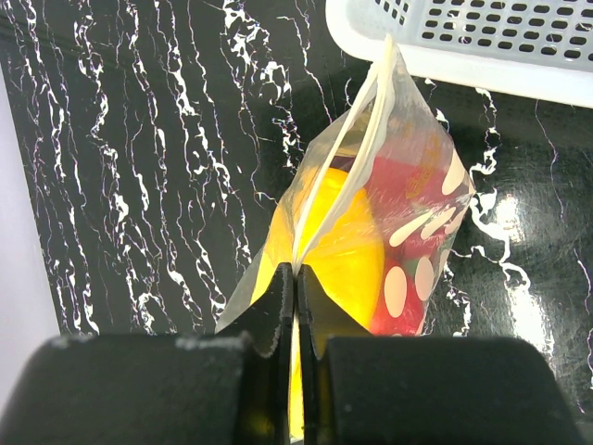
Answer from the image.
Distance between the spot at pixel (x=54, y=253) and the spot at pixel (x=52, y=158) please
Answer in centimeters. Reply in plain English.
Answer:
About 16.4cm, straight-line.
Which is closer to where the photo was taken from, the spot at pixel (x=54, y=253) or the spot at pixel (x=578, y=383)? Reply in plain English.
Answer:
Pretty sure it's the spot at pixel (x=578, y=383).
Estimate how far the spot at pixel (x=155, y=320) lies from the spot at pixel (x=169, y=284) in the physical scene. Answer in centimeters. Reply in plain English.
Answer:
About 6.7cm apart.
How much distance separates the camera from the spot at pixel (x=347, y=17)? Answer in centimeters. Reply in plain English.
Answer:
The spot at pixel (x=347, y=17) sits about 25.1cm away.
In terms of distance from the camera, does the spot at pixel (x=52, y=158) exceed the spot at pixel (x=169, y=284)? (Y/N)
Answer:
Y
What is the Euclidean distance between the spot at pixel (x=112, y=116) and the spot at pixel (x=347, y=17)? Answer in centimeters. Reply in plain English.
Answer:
Roughly 40.7cm.
